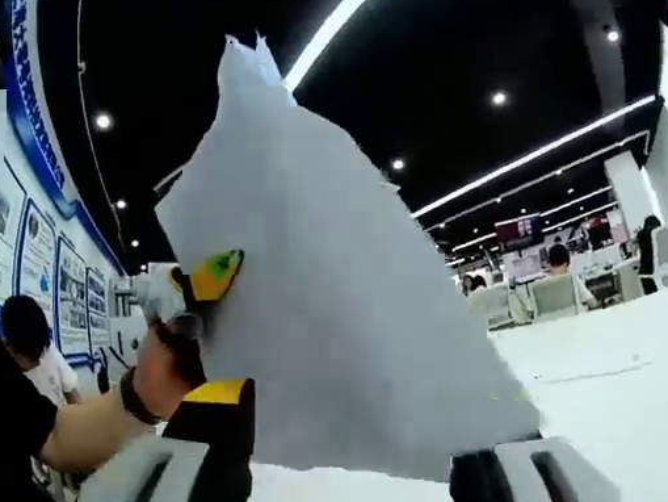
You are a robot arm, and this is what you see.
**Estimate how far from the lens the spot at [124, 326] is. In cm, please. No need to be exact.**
326

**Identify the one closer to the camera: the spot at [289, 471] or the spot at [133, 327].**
spot at [289, 471]

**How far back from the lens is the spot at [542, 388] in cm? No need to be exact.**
31

